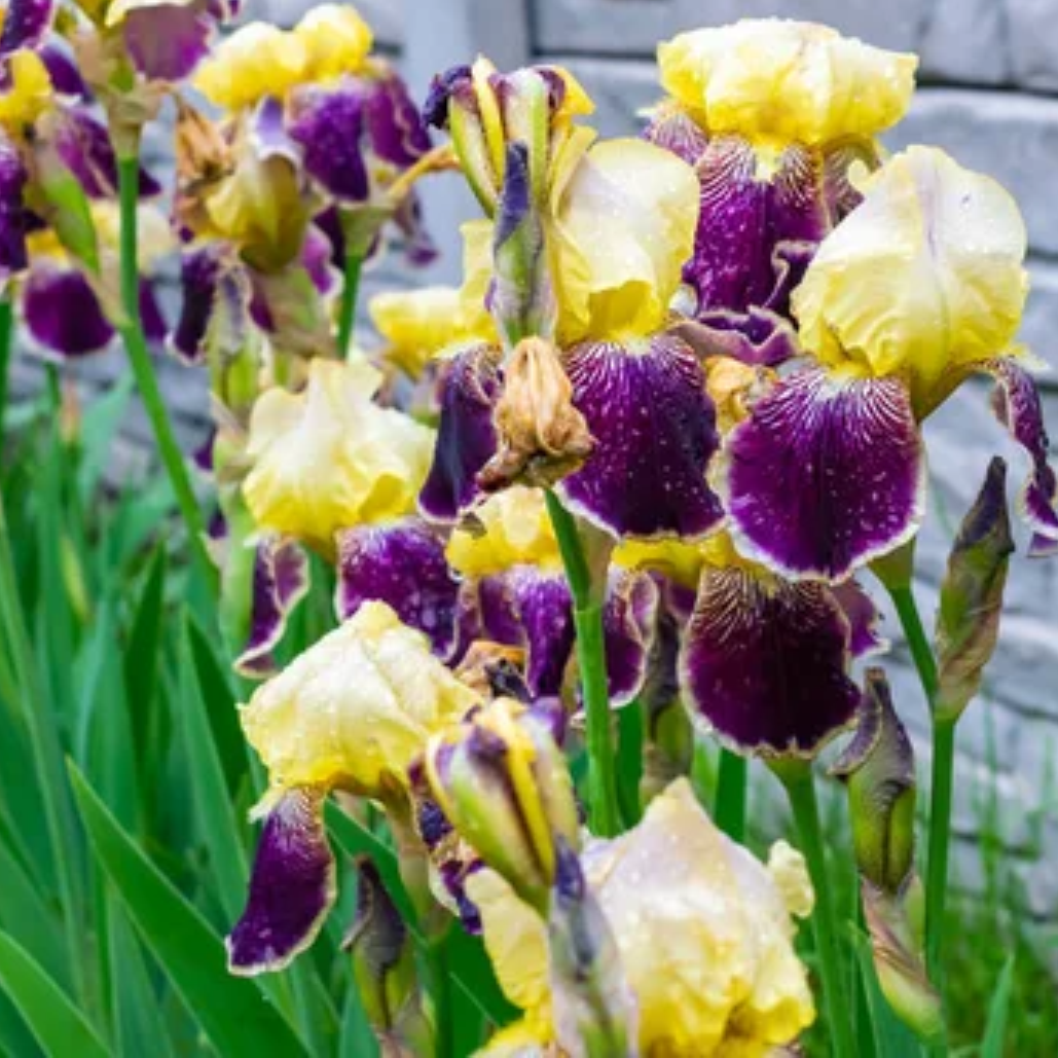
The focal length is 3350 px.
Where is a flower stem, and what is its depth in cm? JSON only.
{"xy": [149, 371], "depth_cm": 143.1}
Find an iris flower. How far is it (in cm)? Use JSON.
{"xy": [889, 374], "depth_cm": 94.6}
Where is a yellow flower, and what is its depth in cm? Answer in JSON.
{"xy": [785, 81], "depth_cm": 103.7}
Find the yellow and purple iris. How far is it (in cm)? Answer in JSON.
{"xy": [331, 754], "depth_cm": 100.9}
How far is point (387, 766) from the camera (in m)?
1.007
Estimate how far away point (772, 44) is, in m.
1.043
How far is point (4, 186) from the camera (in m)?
1.454
